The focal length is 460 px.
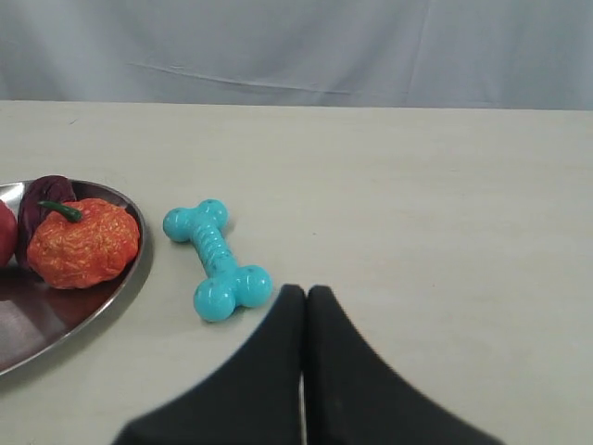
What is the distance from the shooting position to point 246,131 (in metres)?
0.628

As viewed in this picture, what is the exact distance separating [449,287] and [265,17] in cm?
80.0

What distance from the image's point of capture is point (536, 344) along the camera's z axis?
0.327 meters

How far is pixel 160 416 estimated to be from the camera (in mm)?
58

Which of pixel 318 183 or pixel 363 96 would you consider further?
pixel 363 96

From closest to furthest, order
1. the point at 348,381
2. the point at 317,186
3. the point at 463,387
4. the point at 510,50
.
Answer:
the point at 348,381 < the point at 463,387 < the point at 317,186 < the point at 510,50

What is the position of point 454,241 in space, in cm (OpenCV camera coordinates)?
(14.7, 3.5, 42.3)

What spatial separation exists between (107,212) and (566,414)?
358mm

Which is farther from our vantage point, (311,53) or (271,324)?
(311,53)

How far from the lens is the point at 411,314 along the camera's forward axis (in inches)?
13.83

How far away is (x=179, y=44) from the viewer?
1.044 metres

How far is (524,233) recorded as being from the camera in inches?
16.96

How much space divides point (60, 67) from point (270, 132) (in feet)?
2.367

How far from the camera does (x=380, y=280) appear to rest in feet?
1.257

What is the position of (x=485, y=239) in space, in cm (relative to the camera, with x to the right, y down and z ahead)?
(17.6, 3.3, 42.4)

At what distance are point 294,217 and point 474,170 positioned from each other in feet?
0.736

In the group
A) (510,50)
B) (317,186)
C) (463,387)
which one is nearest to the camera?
(463,387)

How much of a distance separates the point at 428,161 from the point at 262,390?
509mm

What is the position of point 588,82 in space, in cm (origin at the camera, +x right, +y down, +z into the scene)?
(61.6, -25.5, 96.8)

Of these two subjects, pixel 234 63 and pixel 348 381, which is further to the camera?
pixel 234 63

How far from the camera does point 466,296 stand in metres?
0.366

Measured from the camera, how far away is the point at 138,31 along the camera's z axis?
1032 mm

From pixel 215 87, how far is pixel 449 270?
33.47 inches
